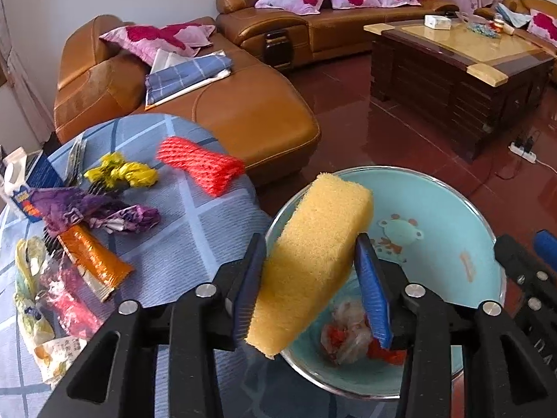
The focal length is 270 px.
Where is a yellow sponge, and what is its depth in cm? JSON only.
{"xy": [312, 258], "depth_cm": 10.9}
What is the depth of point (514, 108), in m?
1.07
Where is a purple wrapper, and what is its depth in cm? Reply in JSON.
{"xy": [91, 208], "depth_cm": 19.9}
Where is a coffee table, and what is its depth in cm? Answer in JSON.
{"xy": [459, 62], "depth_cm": 89.1}
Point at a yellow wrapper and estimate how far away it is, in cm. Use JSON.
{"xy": [121, 171], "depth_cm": 25.2}
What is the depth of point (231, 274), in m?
0.09
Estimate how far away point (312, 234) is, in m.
0.11
